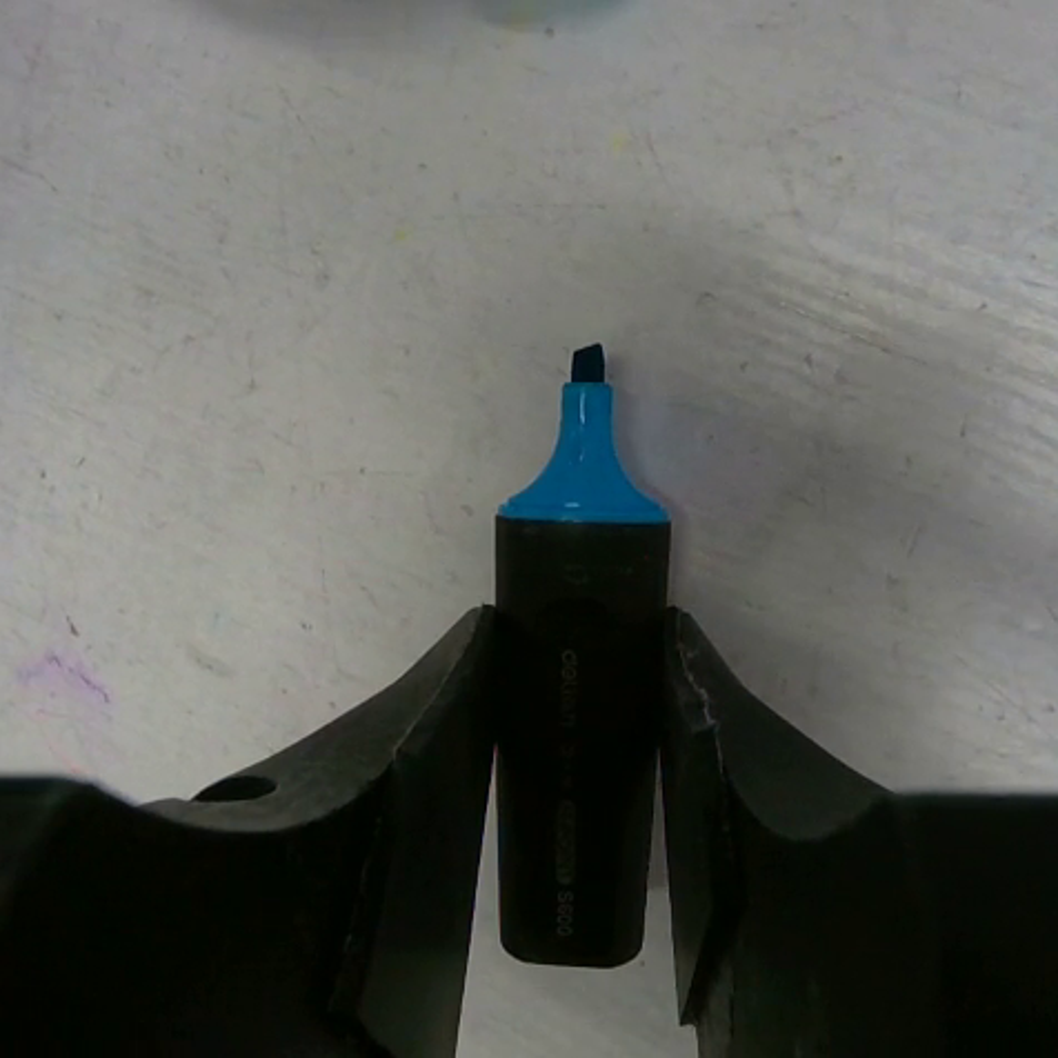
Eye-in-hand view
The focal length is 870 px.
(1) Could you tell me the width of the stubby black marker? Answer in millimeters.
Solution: 24 mm
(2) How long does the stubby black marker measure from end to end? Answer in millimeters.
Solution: 98 mm
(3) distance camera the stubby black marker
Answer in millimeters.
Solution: 131 mm
